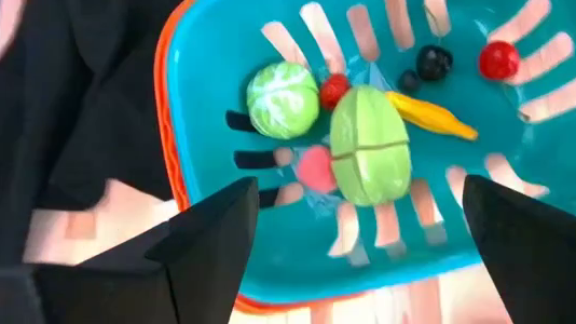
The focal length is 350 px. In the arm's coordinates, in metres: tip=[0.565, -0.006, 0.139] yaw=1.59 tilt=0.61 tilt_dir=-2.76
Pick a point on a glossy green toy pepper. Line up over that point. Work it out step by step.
Glossy green toy pepper: pixel (369, 136)
Going straight down, the gripper lands at: (392, 197)
Offset right in the image ≈ -0.011 m
Offset up in the image ≈ 0.035 m
Image right, in the arm's axes = (cos(yaw), sin(yaw)) = (cos(1.59), sin(1.59)) = (-0.019, 1.000)
Image up, in the arm's axes = (-sin(yaw), cos(yaw)) = (-1.000, -0.019)
Move = offset right × image right + offset up × image up = -0.011 × (-0.019, 1.000) + 0.035 × (-1.000, -0.019) = (-0.035, -0.012) m
Target = tip + move = (0.565, -0.006) + (-0.035, -0.012) = (0.530, -0.018) m
Distance to move = √((-0.035)² + (-0.012)²) = 0.037 m
Lined up before moving (within 0.02 m)? 0.037 ≥ 0.02, so no
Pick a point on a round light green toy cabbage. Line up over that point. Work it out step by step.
Round light green toy cabbage: pixel (283, 86)
Going straight down, the gripper lands at: (392, 197)
Offset right in the image ≈ -0.066 m
Offset up in the image ≈ 0.069 m
Image right, in the arm's axes = (cos(yaw), sin(yaw)) = (cos(1.59), sin(1.59)) = (-0.019, 1.000)
Image up, in the arm's axes = (-sin(yaw), cos(yaw)) = (-1.000, -0.019)
Move = offset right × image right + offset up × image up = -0.066 × (-0.019, 1.000) + 0.069 × (-1.000, -0.019) = (-0.068, -0.067) m
Target = tip + move = (0.565, -0.006) + (-0.068, -0.067) = (0.497, -0.073) m
Distance to move = √((-0.068)² + (-0.067)²) = 0.095 m
Lined up before moving (within 0.02 m)? 0.095 ≥ 0.02, so no
